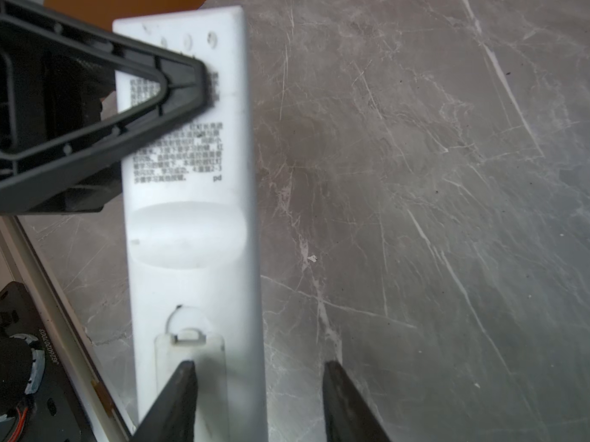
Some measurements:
From this vantage point, how far off is the surface at (275, 344) (centimeters)? Roughly is fine.
Answer:
24cm.
What is the distance between the surface at (5, 156) and the surface at (497, 208), measured point to point (centimeters)? Roughly is fine.
Answer:
30cm.
Which of these is closer to the viewer: the surface at (539, 62) or the surface at (233, 212)?
Answer:
The surface at (233, 212).
Report the depth value at the surface at (537, 315). Report lengths in centimeters. Roughly is fine.
Answer:
22cm.
